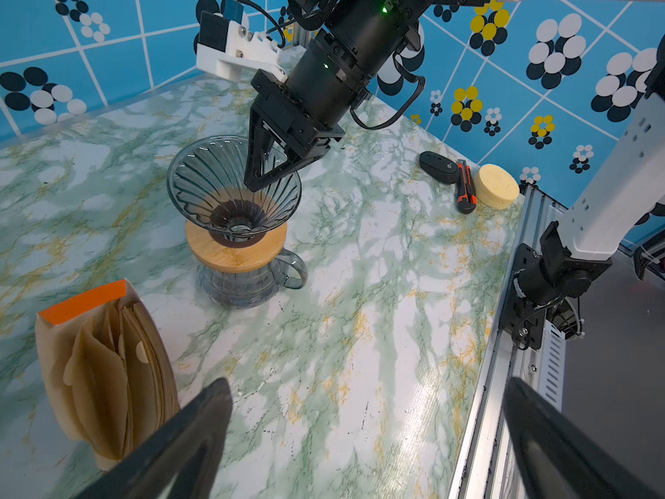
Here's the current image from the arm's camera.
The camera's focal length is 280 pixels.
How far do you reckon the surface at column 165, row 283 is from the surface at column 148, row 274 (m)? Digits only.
0.025
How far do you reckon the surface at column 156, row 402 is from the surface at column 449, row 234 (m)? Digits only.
0.472
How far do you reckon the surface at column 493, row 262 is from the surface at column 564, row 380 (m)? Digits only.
0.200
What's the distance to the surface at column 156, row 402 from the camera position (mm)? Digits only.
268
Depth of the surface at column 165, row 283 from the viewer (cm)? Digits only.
38.0
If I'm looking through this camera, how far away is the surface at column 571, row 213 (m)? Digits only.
0.339
